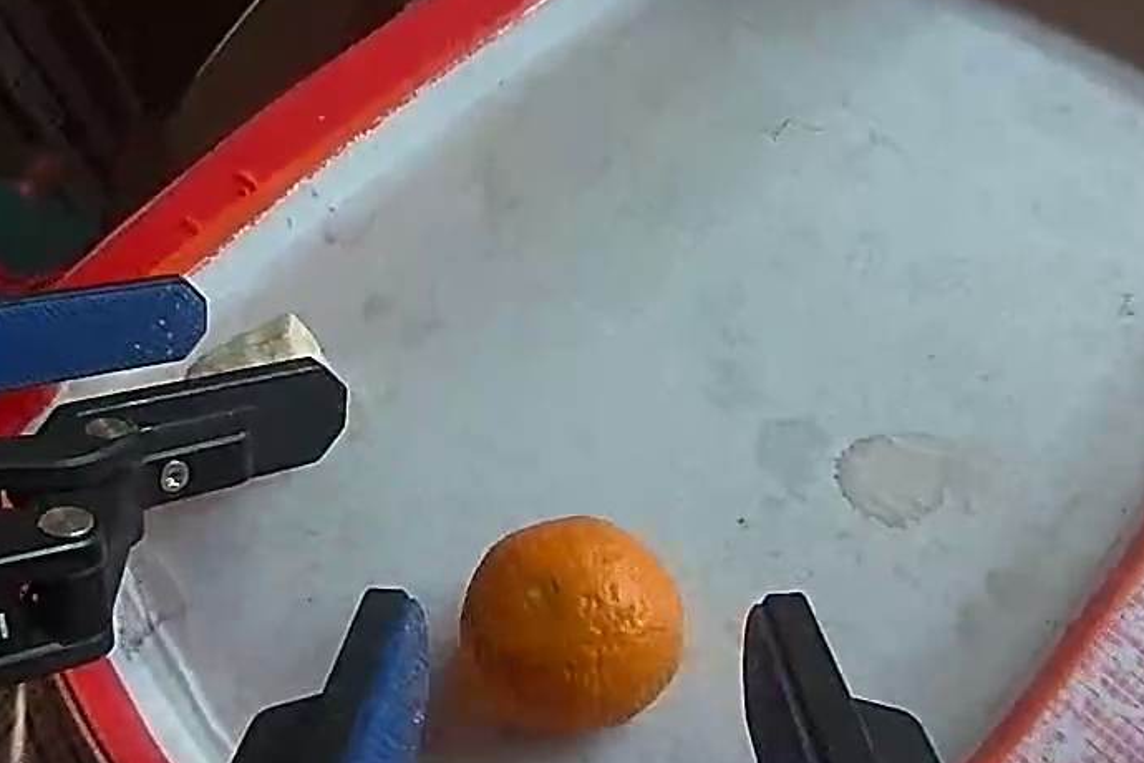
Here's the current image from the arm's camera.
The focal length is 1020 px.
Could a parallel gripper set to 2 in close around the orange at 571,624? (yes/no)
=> yes
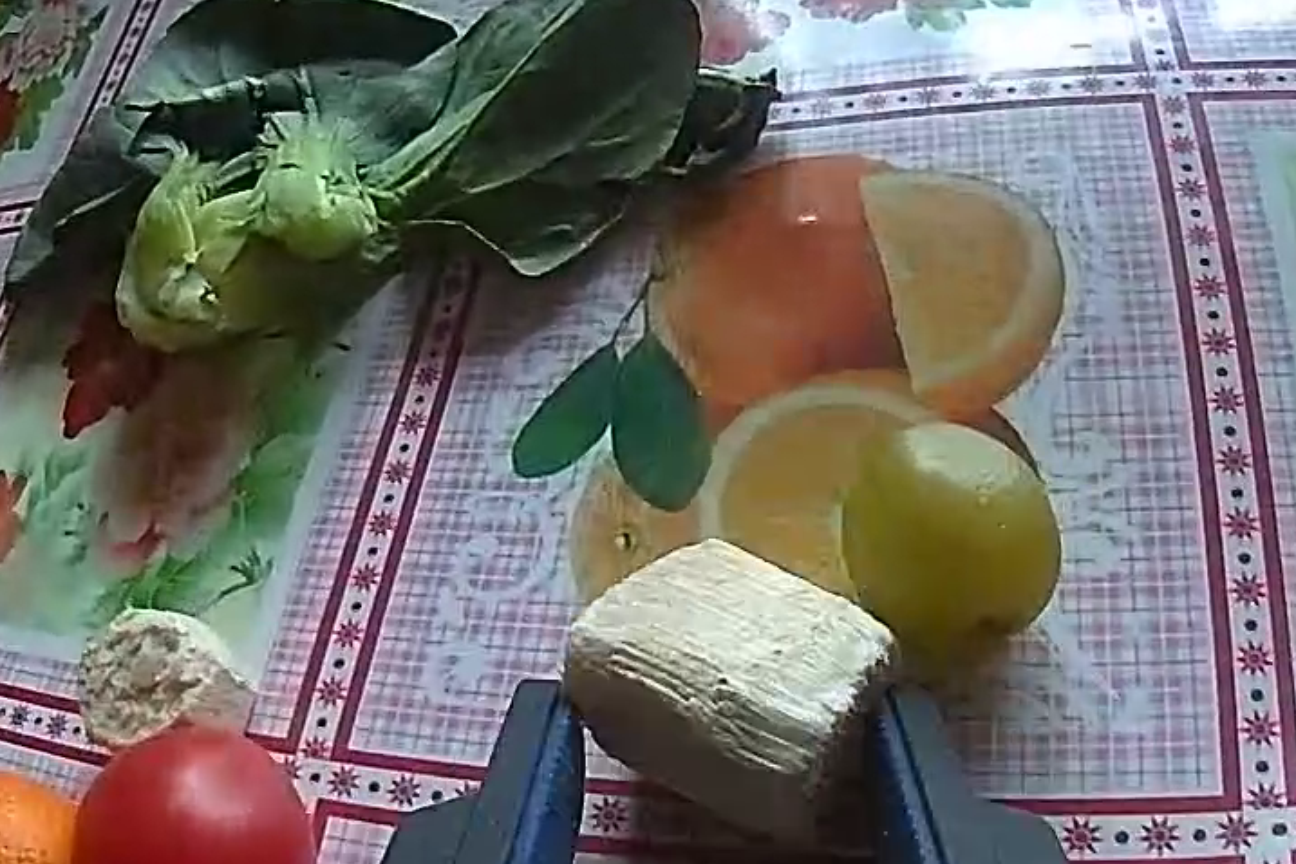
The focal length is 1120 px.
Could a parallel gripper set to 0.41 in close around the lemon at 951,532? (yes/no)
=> no
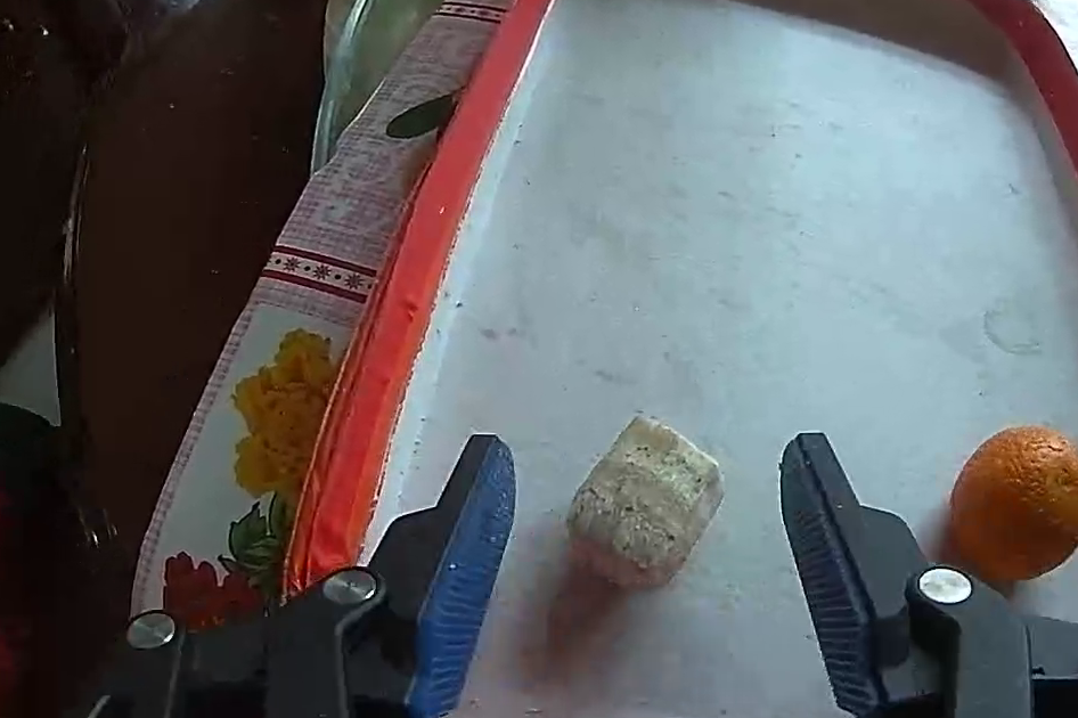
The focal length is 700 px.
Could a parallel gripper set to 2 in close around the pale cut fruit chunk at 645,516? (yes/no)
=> yes
